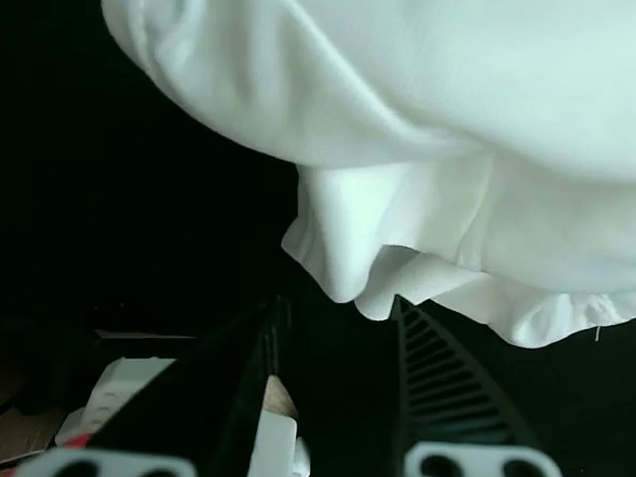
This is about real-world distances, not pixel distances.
The point at (122, 370) lies at a distance from the point at (121, 203) of about 7.4 cm.
Measured from the camera, the point at (122, 370) is 20.3 cm away.
Seen from the camera, the point at (525, 443) lies at a depth of 9.9 cm.
The depth at the point at (135, 193) is 17.2 cm.
The point at (540, 349) and the point at (413, 403) sit about 11.2 cm from each other.
From the lens, the point at (413, 403) is about 11.1 cm away.
Looking at the point at (320, 413) and the point at (121, 203), what sits nearer the lens is the point at (121, 203).
